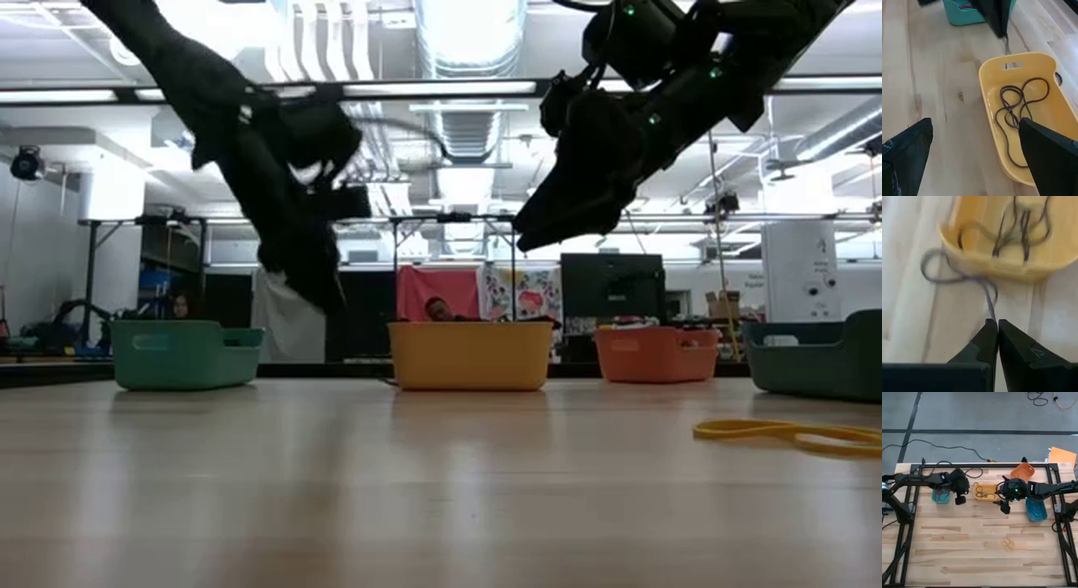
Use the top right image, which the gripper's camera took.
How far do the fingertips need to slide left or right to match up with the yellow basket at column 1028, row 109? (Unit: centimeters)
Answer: 8.2 to the right
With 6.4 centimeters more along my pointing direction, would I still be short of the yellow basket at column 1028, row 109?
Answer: yes
